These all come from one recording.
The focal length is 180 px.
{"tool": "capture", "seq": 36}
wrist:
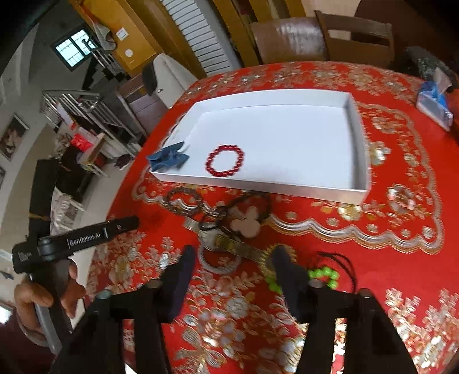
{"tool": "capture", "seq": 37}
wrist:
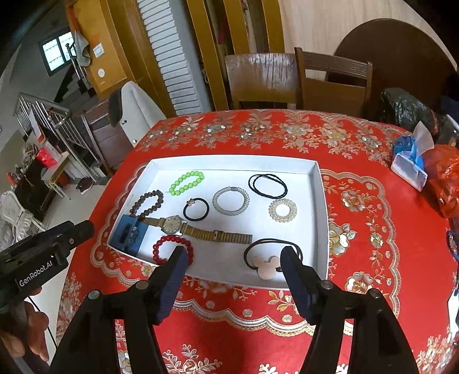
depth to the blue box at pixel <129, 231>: 26 centimetres
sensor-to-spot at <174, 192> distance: 32 centimetres
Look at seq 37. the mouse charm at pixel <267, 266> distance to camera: 22 centimetres
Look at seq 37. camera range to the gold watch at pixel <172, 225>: 27 centimetres
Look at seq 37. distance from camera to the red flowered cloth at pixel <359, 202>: 25 centimetres
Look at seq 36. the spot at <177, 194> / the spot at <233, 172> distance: 10 centimetres
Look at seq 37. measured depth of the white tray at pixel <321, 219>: 23 centimetres
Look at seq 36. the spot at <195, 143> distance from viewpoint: 34 centimetres
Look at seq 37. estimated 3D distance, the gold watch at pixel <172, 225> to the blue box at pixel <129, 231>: 8 centimetres
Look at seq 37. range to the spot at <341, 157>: 31 centimetres
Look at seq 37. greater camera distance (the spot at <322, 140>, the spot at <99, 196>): the spot at <99, 196>
